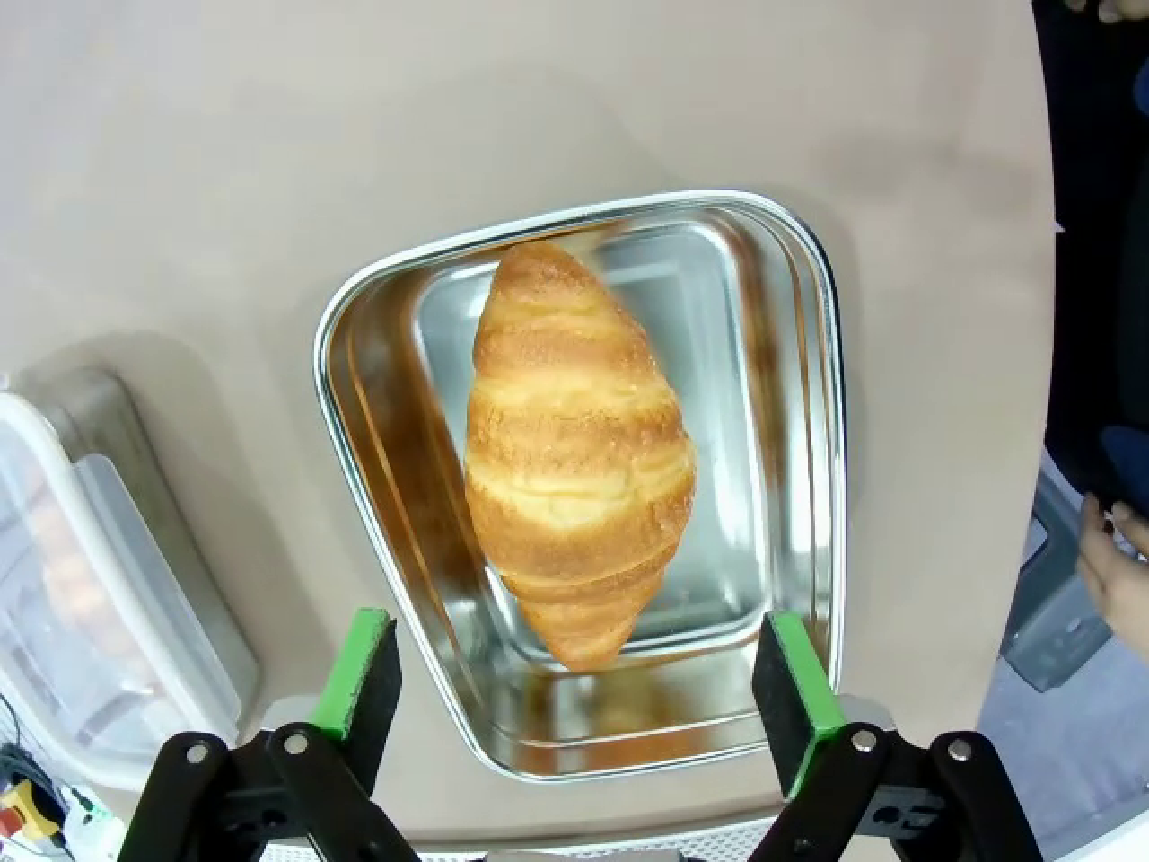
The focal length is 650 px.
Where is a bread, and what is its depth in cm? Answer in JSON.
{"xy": [580, 453], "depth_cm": 16.8}
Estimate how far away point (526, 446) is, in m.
0.169
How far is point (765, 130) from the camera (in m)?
0.174
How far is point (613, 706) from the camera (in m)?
0.231
